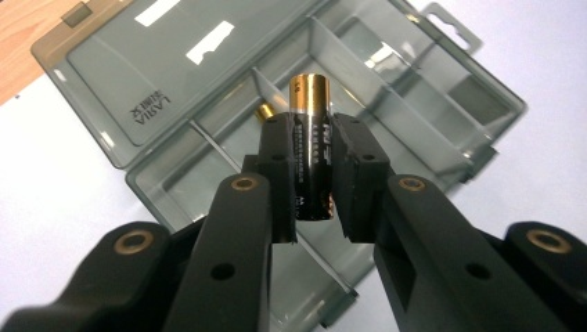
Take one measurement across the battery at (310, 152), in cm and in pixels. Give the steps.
Actual size ≈ 5.3 cm
Edge pixels: (308, 73), (313, 218)
Apparent size = √((313 − 308)² + (218 − 73)²) = 145 px
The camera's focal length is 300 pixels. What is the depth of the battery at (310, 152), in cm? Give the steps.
Depth = focal length × actual size / apparent size = 300 × 5.3 / 145 = 11.0 cm
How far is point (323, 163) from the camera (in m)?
0.108
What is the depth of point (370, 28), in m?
0.224
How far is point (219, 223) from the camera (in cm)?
6.5
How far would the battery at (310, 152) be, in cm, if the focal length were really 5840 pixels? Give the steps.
Depth = focal length × actual size / apparent size = 5840 × 5.3 / 145 = 213.5 cm
